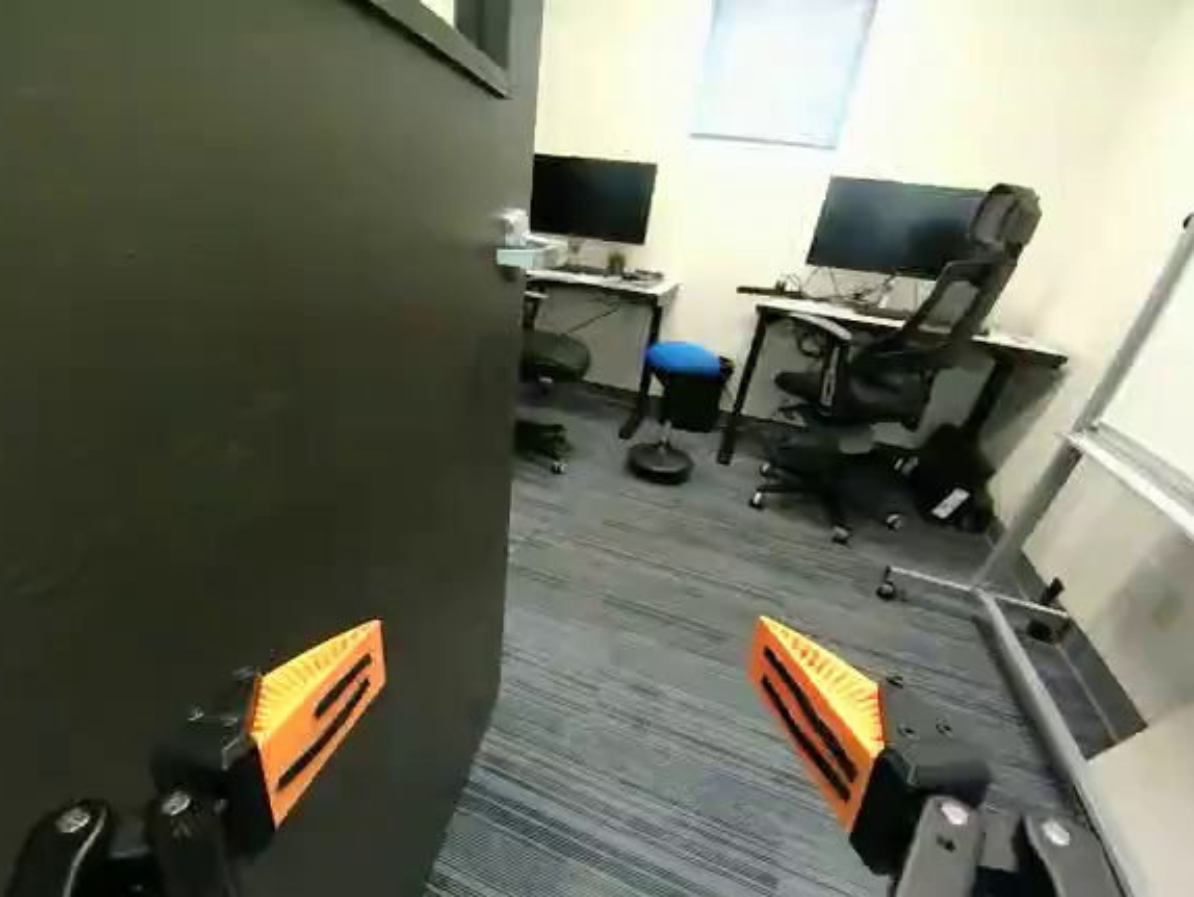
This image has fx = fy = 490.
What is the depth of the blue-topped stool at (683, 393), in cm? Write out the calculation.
Physical span ≈ 62.8 cm
Edges: (665, 483), (693, 344)
Apparent span = √((693 - 665)² + (483 - 344)²) = 142 px
Distance = focal length × physical span / apparent span = 490 × 62.8 / 142 = 216.7 cm
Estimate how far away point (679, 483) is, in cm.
238.6
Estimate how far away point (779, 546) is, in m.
1.984
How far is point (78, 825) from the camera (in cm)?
9.8
